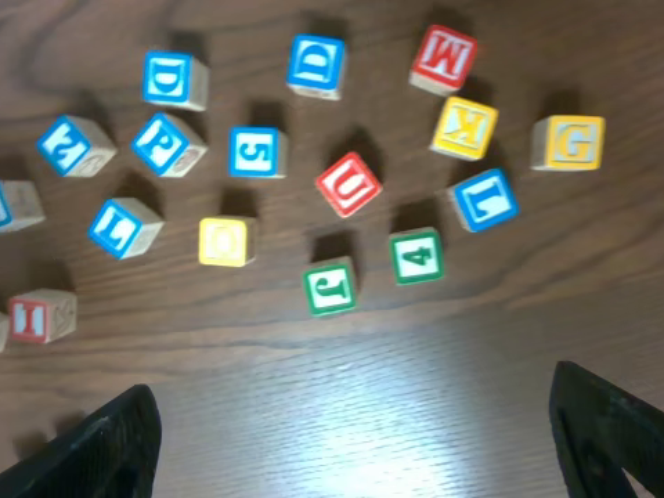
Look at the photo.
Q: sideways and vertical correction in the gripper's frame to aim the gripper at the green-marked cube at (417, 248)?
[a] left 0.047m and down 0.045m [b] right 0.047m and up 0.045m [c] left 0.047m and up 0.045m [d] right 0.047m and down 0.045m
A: d
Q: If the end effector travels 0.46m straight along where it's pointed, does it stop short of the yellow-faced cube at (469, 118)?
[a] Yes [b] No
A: b
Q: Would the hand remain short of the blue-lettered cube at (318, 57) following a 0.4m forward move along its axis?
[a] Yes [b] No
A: b
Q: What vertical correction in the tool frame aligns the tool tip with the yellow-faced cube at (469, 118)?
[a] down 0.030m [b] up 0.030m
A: b
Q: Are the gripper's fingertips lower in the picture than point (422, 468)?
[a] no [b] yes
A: a
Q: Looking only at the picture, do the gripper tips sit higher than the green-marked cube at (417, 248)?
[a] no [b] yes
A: a
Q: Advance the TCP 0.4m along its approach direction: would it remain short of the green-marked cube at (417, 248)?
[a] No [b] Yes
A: a
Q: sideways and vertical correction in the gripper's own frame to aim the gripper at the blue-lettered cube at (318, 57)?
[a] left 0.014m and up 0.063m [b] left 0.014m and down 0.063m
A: a
